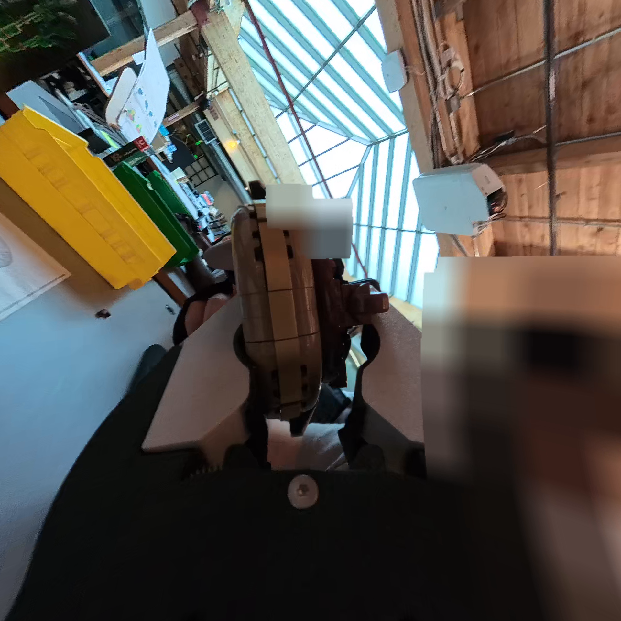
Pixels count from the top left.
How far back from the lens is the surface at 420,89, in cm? The surface at 420,89 sits about 216 cm away.
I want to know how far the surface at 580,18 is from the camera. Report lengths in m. About 1.59 m.
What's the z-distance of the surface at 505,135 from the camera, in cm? The surface at 505,135 sits about 221 cm away.
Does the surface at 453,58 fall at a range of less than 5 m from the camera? Yep.
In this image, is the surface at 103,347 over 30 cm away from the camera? Yep.
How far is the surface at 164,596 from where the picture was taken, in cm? The camera is 4 cm from the surface at 164,596.
